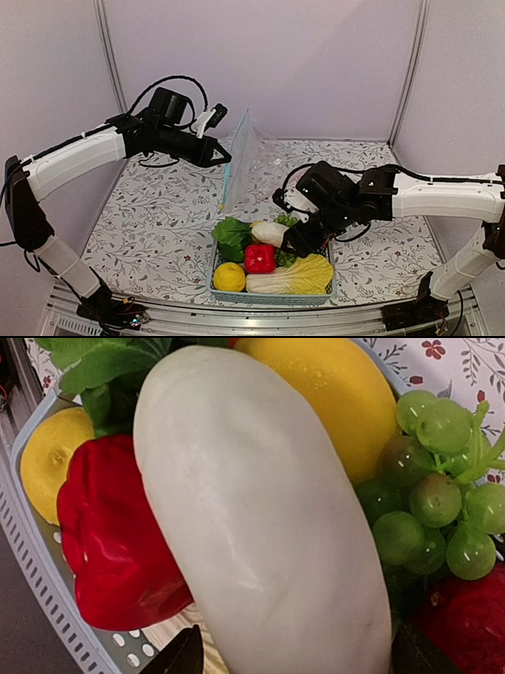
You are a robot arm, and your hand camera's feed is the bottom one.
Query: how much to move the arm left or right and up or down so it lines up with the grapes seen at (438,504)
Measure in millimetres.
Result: 45 mm to the right / 36 mm up
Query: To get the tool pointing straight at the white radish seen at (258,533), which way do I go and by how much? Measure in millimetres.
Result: 8 mm to the left / 48 mm up
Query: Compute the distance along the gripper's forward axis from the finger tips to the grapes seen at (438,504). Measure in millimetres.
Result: 23 mm
